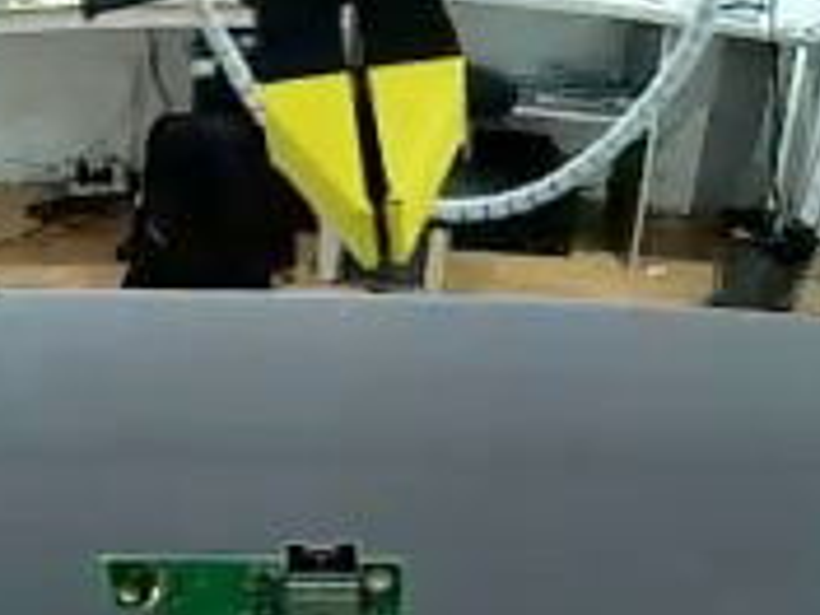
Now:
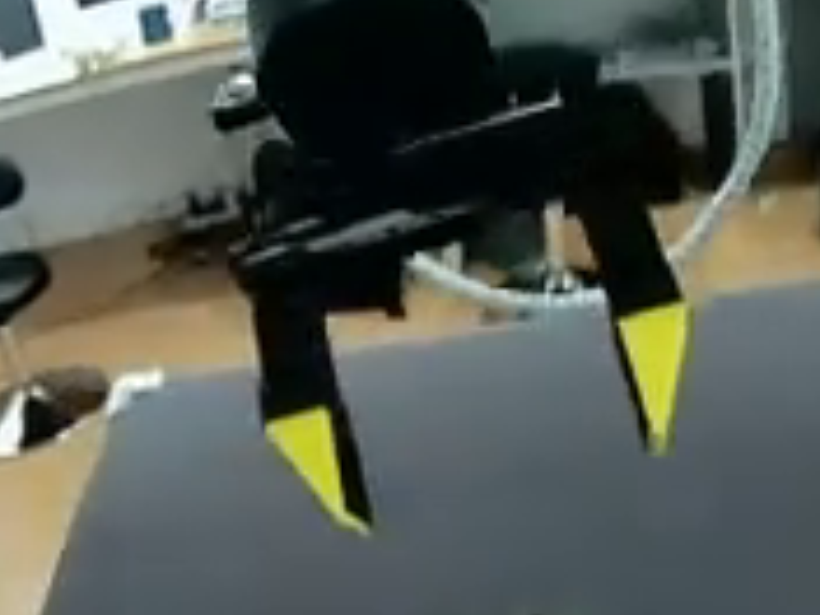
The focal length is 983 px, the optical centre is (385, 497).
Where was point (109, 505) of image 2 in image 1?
out of view
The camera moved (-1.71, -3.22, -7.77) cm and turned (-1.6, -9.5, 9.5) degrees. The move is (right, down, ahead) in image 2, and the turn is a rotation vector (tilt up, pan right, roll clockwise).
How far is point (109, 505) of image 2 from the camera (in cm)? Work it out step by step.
Same point in image 1: out of view, so can't triangulate
Depth by eye ~ 62.6 cm
